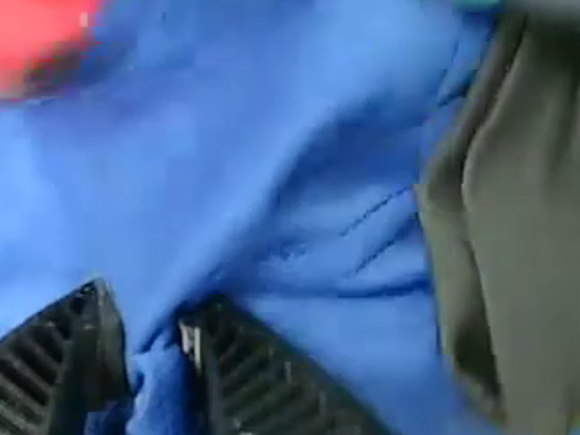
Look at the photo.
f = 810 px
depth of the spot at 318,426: 97 mm
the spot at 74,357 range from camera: 109 mm
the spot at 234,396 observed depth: 103 mm
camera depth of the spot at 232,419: 98 mm
